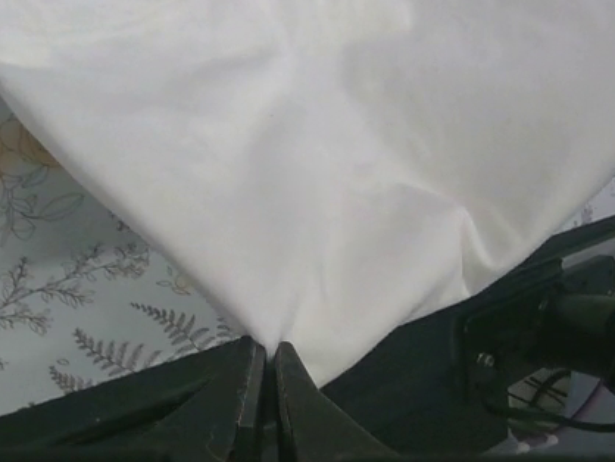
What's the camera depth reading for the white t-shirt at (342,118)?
That's 23.8 cm.
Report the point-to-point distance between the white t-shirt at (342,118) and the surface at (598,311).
Close to 28.2 cm.
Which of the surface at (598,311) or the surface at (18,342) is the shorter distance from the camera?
The surface at (18,342) sits closer.
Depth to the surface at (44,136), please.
That's 17.3 cm.
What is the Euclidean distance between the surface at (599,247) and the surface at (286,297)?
It comes to 44.6 cm.
